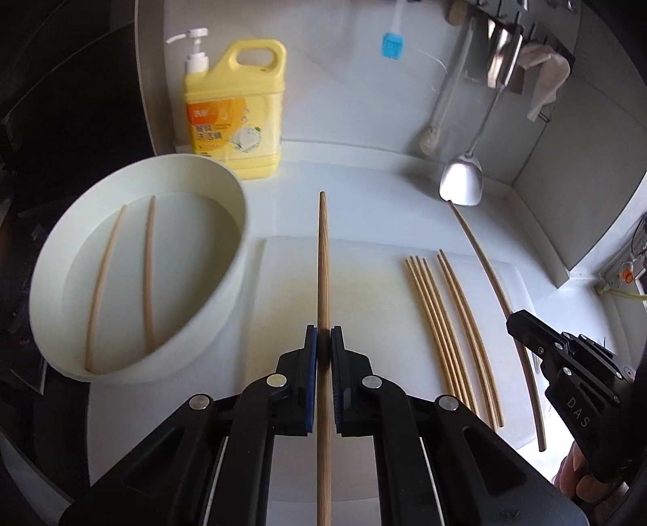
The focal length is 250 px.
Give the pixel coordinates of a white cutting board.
(364,291)

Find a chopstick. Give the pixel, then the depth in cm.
(322,259), 15.5cm

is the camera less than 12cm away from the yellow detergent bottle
No.

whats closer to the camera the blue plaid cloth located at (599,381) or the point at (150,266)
I don't see any blue plaid cloth in this image.

